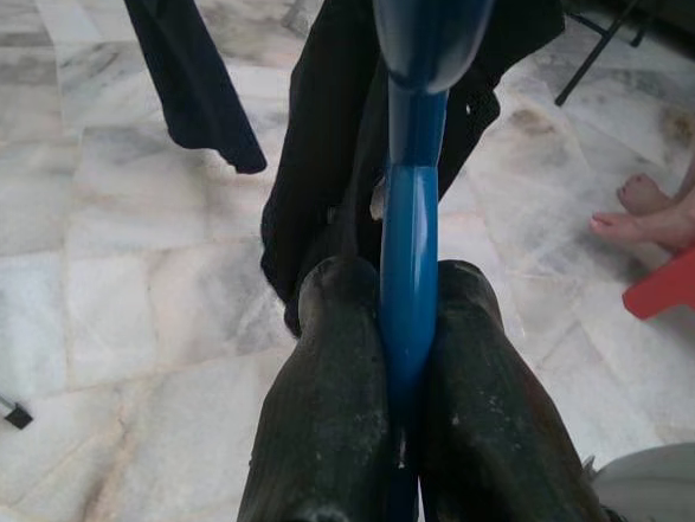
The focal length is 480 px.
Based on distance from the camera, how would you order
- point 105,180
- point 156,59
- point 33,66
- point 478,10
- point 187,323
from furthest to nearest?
point 33,66, point 105,180, point 187,323, point 156,59, point 478,10

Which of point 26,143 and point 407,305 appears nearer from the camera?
point 407,305

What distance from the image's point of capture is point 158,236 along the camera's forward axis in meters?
0.930

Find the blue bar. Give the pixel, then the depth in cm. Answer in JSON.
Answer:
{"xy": [410, 274], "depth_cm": 7.0}

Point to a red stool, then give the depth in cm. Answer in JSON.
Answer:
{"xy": [686, 285], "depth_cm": 83.5}

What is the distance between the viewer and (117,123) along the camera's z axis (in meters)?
1.073

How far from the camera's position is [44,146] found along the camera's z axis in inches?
40.41

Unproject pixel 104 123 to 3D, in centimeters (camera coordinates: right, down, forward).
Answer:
(-54.4, -30.7, 107.1)

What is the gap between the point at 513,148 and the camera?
112.9 centimetres

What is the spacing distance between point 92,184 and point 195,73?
448 mm

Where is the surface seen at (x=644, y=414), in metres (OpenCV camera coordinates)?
(0.530, 0.275, 0.831)

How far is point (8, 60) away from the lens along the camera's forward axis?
3.799ft

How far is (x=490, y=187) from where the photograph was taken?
106.3 cm

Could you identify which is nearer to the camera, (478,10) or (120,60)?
(478,10)

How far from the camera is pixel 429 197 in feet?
0.251

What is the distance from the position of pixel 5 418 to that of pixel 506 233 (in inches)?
37.17

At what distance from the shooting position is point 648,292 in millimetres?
895

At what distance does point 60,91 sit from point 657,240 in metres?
1.329

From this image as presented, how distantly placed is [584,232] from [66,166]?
111.1 centimetres
